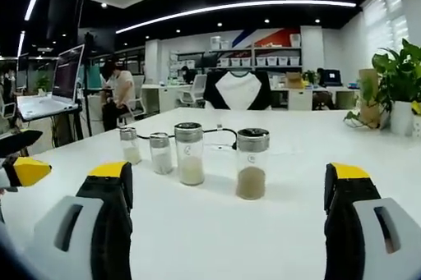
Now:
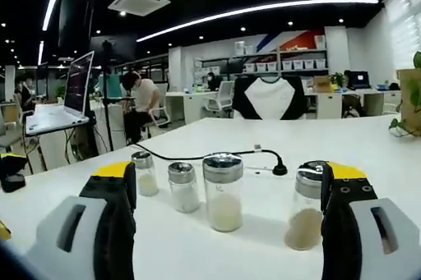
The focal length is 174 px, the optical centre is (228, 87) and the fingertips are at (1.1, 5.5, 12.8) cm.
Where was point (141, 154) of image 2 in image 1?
[126, 129]
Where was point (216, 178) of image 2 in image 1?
[183, 138]
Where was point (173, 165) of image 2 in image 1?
[152, 134]
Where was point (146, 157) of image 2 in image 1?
[130, 131]
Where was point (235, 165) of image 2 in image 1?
[197, 128]
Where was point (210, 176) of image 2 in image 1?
[179, 136]
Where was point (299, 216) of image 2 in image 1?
[245, 172]
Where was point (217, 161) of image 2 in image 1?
[184, 126]
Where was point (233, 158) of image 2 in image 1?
[196, 124]
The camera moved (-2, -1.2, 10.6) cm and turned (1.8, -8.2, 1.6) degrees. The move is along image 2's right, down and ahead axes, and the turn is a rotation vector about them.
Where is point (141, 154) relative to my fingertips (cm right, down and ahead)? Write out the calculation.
Same point in image 1: (126, 129)
Lens distortion: too large to triangulate
Depth by eye ~ 29.4 cm
Right of the camera ~ -17.2 cm
Down from the camera ~ 13.4 cm
Offset = (right, down, depth) - fingertips = (-17.2, 13.4, 29.4) - (1.1, 5.5, 12.8) = (-18.3, 7.9, 16.6) cm
Between the fingers? no
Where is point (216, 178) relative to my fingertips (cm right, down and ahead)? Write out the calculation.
Same point in image 1: (183, 138)
Lens distortion: too large to triangulate
Depth by eye ~ 19.0 cm
Right of the camera ~ -1.5 cm
Down from the camera ~ 11.1 cm
Offset = (right, down, depth) - fingertips = (-1.5, 11.1, 19.0) - (1.1, 5.5, 12.8) = (-2.6, 5.6, 6.2) cm
Between the fingers? no
